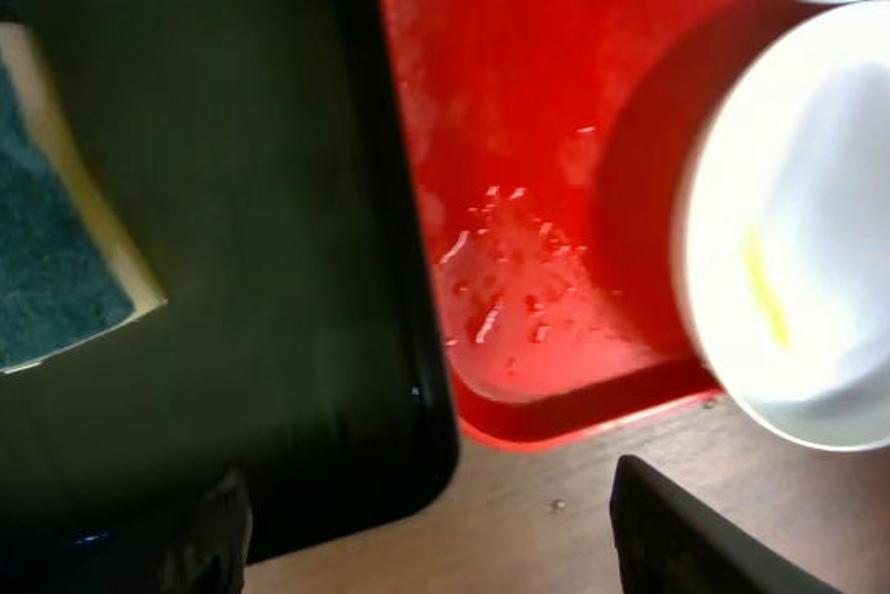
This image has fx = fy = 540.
Question: Which side of the white plate at (819,253) would you tap to send it toward the middle of the picture, right or left?
Answer: right

Question: If the white plate at (819,253) were shoved to the left across the picture, would it head toward the middle or the edge?
Answer: the middle

